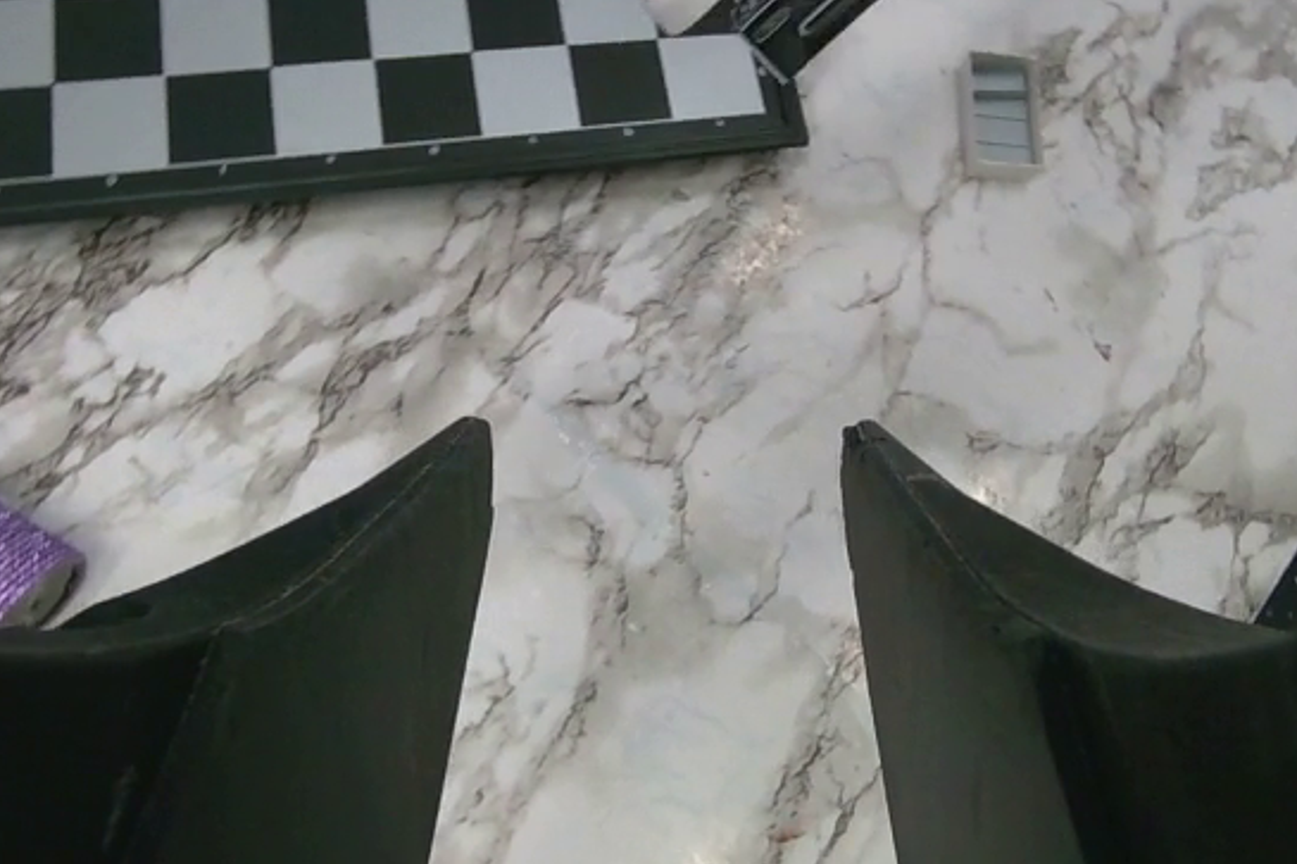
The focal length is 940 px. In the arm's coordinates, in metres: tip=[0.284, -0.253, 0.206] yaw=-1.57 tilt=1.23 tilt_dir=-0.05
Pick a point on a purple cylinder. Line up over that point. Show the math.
Purple cylinder: pixel (5, 572)
Spot straight below the gripper: (609, 565)
Gap right in the picture ≈ -0.173 m
Gap up in the picture ≈ -0.009 m
Picture right, in the arm's axes = (cos(yaw), sin(yaw)) = (cos(-1.57), sin(-1.57)) = (0.001, -1.000)
Picture up, in the arm's axes = (-sin(yaw), cos(yaw)) = (1.000, 0.001)
Move = gap right · picture right + gap up · picture up = -0.173 · (0.001, -1.000) + (-0.009) · (1.000, 0.001) = (-0.009, 0.173) m
Goal = tip + move = (0.284, -0.253) + (-0.009, 0.173) = (0.275, -0.080) m
Distance to move = √((-0.009)² + 0.173²) = 0.173 m
Lined up before moving (within 0.02 m)? 0.173 ≥ 0.02, so no
